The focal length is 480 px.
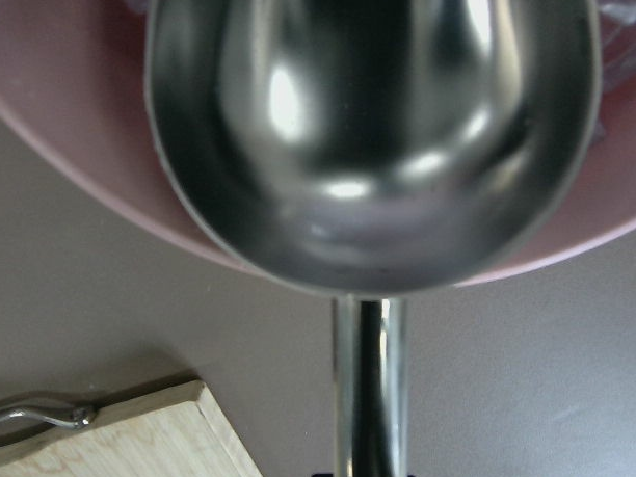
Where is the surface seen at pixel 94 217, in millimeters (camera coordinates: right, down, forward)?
(-98, -9, 212)

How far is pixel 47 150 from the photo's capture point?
0.10m

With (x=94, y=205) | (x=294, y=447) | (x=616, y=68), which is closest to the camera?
(x=616, y=68)

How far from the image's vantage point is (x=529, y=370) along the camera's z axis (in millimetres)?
246

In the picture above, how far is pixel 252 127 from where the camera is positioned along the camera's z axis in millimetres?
99

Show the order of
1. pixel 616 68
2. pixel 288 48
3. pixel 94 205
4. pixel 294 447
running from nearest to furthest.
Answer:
pixel 288 48 < pixel 616 68 < pixel 94 205 < pixel 294 447

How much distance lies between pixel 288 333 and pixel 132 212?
0.449ft

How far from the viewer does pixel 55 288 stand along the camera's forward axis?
227mm

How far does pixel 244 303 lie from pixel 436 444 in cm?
13.7

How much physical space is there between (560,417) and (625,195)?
0.616 feet

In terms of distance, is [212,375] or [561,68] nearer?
[561,68]

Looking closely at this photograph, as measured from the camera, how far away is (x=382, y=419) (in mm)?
95

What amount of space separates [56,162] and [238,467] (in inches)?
8.07

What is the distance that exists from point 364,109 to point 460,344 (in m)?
0.17

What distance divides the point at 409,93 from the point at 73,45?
8.6 centimetres

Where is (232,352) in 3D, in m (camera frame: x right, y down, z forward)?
(-0.043, 0.057, 0.242)

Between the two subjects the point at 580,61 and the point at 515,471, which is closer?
the point at 580,61

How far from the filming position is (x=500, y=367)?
0.806 feet

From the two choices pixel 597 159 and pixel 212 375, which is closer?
pixel 597 159

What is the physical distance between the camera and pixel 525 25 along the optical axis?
3.87 inches

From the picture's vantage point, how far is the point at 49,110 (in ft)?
0.35

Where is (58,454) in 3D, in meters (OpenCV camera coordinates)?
(-0.133, 0.111, 0.247)

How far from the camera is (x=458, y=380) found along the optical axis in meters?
0.25
